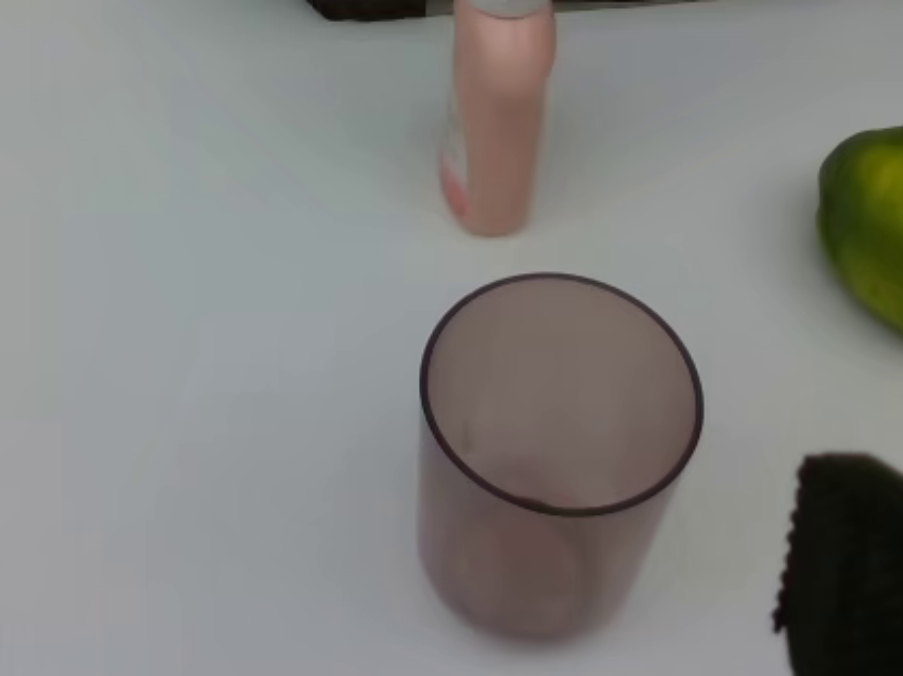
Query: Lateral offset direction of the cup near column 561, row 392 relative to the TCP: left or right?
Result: Pretty sure it's right.
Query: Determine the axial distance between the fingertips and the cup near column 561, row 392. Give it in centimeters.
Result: About 21.5 centimeters.
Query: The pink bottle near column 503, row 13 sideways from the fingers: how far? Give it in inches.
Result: Just about 1.9 inches to the right.
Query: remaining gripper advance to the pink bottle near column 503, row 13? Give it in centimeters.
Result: Close to 29.4 centimeters.
